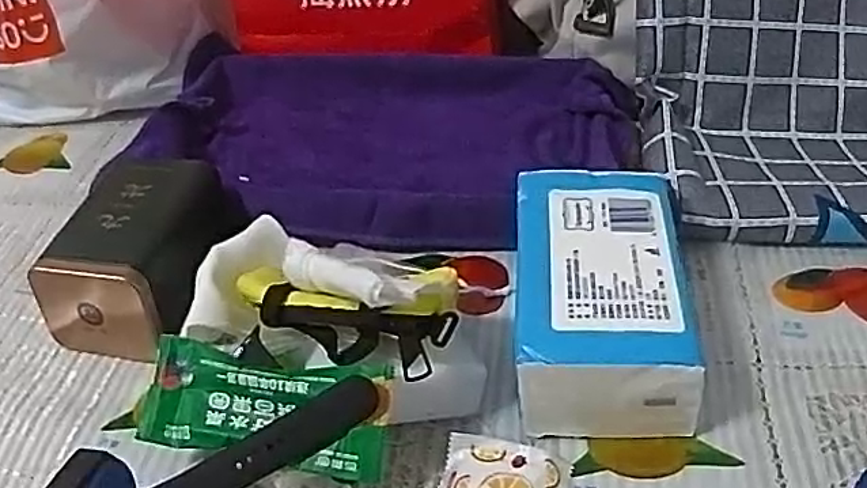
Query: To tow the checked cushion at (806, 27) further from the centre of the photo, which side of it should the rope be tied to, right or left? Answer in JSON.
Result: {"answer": "right"}
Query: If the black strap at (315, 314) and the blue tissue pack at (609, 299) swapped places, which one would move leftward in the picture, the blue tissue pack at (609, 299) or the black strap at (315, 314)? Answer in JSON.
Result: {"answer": "the blue tissue pack"}
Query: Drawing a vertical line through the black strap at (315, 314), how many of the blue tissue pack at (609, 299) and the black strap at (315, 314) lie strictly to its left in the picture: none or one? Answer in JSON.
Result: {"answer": "none"}
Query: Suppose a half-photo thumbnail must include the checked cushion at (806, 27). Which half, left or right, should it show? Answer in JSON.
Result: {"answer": "right"}
